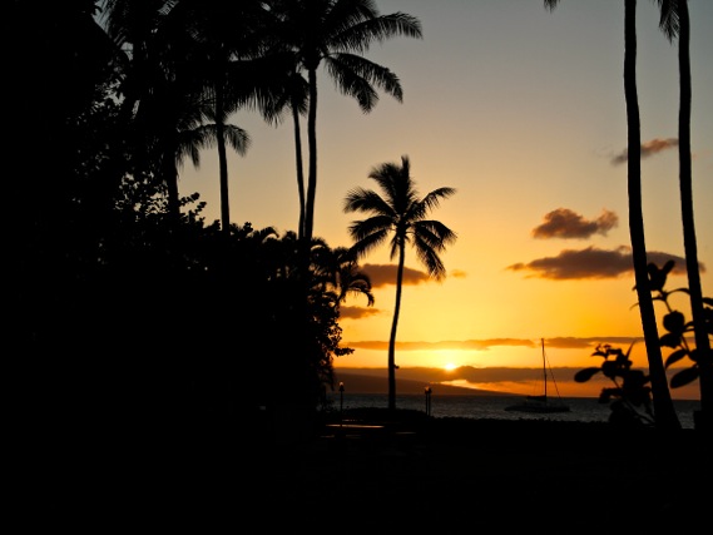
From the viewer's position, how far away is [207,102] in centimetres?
3117

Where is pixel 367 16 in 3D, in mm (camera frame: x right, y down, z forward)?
(447, -9994, 30618)

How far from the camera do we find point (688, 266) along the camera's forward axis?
1789 centimetres

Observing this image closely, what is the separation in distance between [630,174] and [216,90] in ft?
55.4

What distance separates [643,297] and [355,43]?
18465mm

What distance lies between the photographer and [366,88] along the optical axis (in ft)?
104

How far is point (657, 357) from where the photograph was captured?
696 inches

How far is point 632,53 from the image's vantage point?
63.8 ft

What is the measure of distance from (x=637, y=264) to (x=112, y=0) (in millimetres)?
17499

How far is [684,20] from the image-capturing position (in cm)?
1943

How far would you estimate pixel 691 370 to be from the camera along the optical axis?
2.62m

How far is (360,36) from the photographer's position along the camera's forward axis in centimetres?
3071

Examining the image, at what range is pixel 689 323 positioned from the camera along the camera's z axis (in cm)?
270

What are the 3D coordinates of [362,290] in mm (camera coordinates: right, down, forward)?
(392, 1428, 48635)

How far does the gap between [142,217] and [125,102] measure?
6.90 feet

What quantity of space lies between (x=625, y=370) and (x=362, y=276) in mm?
46551

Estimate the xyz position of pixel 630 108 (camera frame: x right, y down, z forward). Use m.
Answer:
(6.76, -3.92, 19.02)
